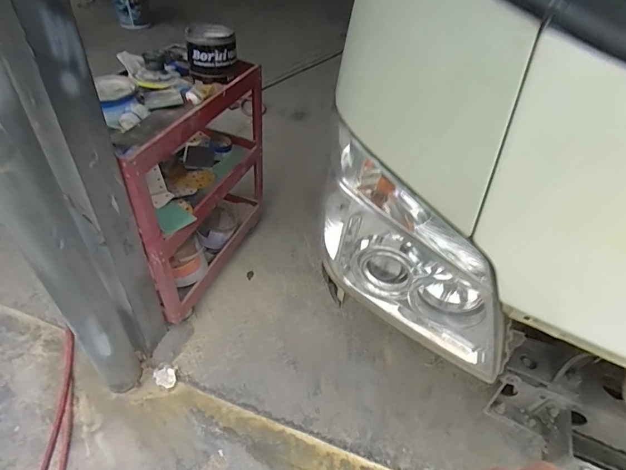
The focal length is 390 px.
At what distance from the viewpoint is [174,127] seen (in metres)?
0.978

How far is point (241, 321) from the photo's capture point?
4.867ft

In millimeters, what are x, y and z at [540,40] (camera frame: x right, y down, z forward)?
(192, -165, 329)

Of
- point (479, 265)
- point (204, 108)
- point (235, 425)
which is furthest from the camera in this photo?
point (235, 425)

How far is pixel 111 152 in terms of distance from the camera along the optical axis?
922 millimetres

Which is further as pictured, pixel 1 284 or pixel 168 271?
pixel 1 284

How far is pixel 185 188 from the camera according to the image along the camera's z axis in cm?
132.7

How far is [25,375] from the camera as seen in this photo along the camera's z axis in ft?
4.180

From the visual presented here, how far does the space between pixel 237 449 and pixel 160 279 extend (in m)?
0.569

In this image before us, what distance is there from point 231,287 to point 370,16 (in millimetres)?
1306

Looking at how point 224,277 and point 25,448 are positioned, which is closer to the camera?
point 25,448

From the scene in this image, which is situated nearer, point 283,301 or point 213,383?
point 213,383

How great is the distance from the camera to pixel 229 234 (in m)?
1.558

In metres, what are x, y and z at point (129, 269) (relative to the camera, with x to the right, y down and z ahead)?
(-0.487, 0.092, 1.031)

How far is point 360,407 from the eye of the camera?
131.2 cm

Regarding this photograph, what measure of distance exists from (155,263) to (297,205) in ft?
3.136

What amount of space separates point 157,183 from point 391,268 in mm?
976

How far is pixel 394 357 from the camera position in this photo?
1402 millimetres

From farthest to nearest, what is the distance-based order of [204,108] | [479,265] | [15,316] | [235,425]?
[15,316] > [235,425] > [204,108] > [479,265]

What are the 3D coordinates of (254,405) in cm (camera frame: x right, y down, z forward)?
(-19.1, 55.7, 127.4)

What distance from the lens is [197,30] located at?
1.204 meters

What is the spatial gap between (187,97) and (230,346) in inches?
33.73

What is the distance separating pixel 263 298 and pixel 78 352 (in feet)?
2.146
